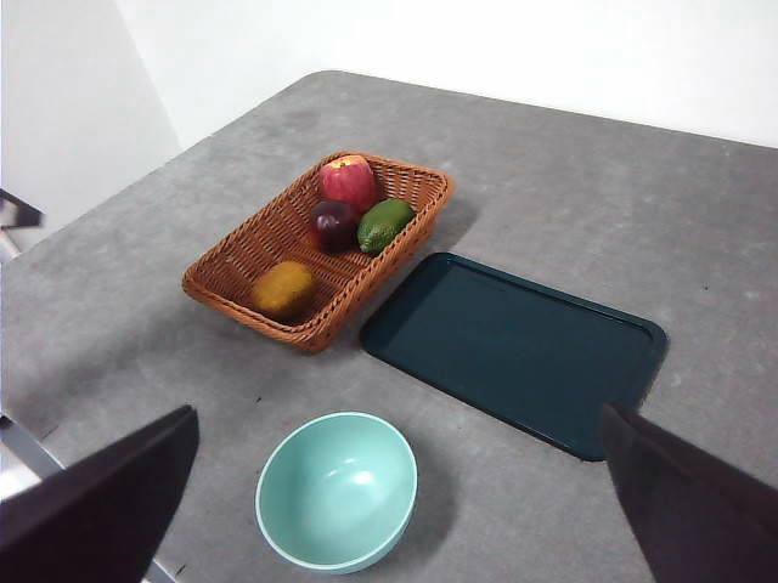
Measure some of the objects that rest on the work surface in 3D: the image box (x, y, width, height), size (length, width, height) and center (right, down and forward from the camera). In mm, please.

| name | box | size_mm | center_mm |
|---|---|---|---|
| mint green bowl | [255, 412, 162, 162] | [112, 112, 54] | [-37, 158, 429] |

